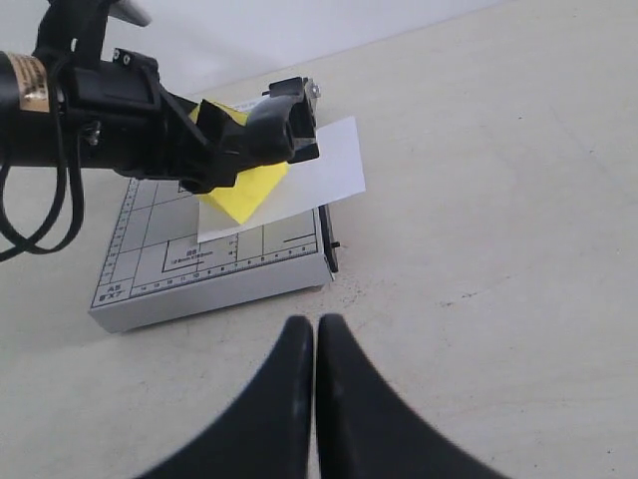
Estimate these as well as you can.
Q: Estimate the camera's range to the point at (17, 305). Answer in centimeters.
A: It's about 43.8 cm away.
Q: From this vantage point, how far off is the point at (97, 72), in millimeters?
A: Somewhere near 264 mm.
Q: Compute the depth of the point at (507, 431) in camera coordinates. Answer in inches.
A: Estimated at 10.2 in.
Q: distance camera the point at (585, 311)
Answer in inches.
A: 11.5 in or so.
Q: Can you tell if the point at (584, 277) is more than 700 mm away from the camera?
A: no
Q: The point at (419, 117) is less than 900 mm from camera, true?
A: yes
